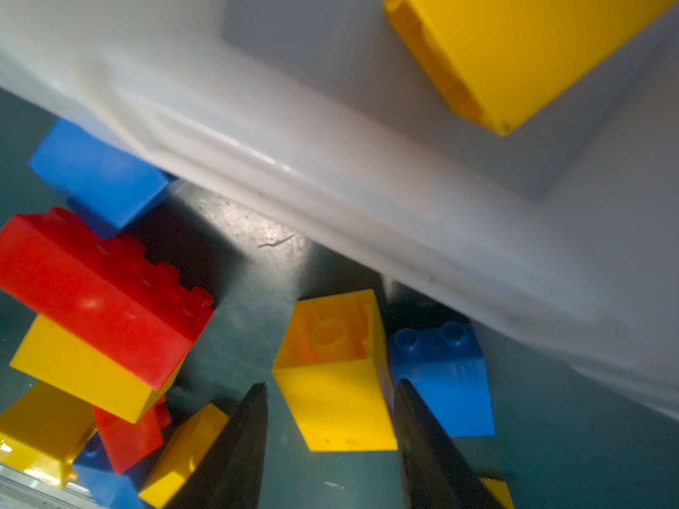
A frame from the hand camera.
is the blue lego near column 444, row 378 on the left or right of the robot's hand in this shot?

Right.

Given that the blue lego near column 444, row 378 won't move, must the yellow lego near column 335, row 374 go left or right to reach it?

Right.

